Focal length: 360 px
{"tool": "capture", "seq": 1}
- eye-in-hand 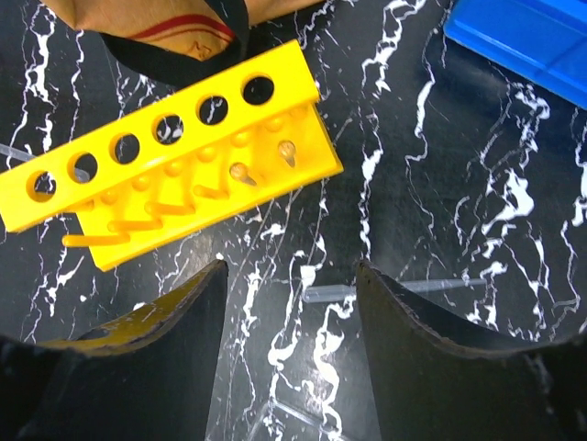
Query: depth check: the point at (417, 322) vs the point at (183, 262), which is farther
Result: the point at (183, 262)
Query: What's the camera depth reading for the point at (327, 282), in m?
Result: about 0.312 metres
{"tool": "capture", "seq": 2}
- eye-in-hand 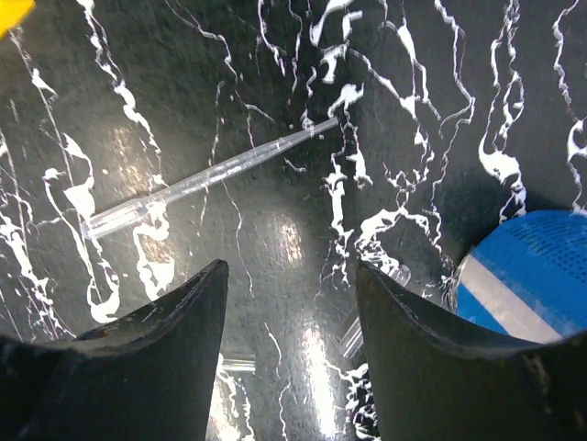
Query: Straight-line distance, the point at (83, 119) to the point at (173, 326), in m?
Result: about 0.153 metres
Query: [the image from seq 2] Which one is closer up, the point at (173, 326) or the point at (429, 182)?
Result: the point at (173, 326)
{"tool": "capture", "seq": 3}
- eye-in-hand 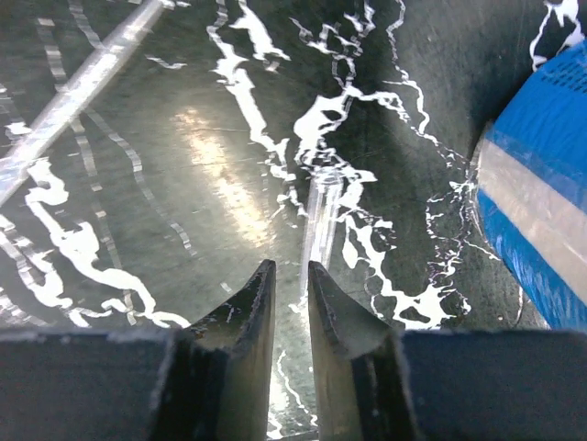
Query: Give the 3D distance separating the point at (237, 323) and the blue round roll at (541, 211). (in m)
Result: about 0.092 metres
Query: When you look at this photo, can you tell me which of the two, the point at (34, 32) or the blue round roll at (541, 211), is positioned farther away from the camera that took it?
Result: the point at (34, 32)
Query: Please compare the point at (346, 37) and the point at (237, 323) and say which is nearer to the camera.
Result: the point at (237, 323)
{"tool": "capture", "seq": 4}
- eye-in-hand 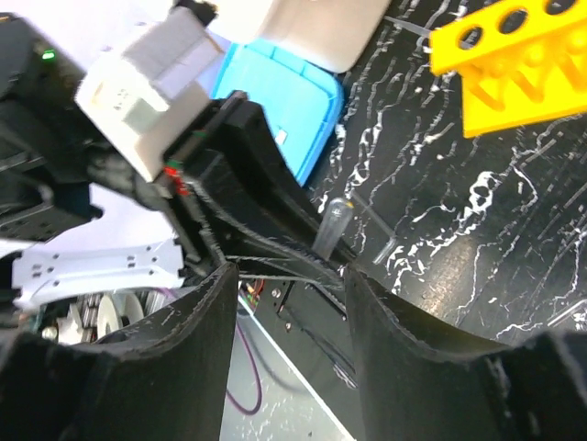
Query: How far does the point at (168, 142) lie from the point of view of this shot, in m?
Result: about 0.176 metres
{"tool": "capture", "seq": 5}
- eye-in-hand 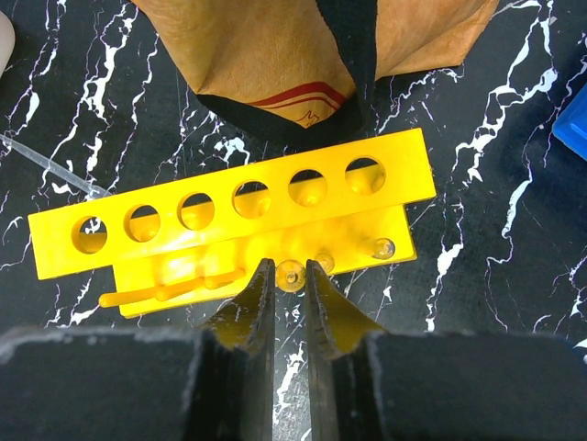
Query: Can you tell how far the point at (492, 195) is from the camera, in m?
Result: about 0.278 metres
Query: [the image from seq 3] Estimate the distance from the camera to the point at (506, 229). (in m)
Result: about 0.127 metres
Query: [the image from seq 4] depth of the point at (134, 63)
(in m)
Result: about 0.127 metres
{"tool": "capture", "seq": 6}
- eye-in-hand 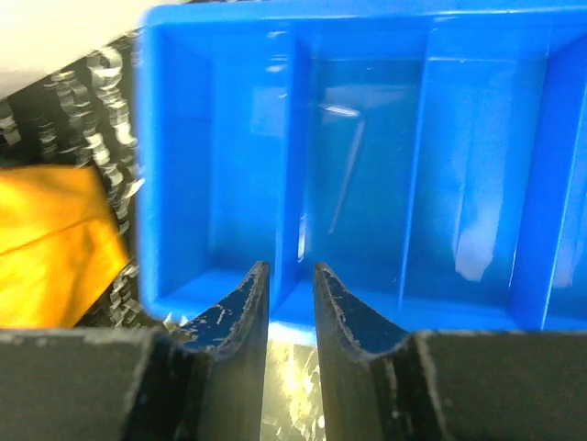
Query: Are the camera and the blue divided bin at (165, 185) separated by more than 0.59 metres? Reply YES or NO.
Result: NO
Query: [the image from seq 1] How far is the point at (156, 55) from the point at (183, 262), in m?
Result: about 0.176 metres
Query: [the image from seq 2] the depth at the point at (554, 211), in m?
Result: about 0.225 metres
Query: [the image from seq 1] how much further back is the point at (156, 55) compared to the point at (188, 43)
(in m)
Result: about 0.084 metres
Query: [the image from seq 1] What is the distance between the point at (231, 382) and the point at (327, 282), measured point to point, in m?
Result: about 0.125 metres
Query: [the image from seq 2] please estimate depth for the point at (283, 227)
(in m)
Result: about 0.218 metres
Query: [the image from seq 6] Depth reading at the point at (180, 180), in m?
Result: about 0.261 metres
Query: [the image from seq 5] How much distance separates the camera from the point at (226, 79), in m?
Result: about 0.133 metres
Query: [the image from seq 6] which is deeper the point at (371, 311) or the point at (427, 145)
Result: the point at (427, 145)
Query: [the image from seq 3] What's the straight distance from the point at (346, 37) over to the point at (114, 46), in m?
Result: about 0.089 metres
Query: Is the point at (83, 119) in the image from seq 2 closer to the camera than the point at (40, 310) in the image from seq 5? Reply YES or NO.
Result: YES
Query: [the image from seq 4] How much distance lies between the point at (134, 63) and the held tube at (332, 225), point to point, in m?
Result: about 0.116 metres
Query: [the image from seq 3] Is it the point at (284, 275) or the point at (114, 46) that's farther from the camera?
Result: the point at (284, 275)
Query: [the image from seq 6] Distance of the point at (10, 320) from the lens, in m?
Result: about 0.277 metres
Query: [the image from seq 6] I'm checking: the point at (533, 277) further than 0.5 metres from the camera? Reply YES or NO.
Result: NO
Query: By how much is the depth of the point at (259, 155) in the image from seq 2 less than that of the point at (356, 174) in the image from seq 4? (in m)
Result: 0.289 metres
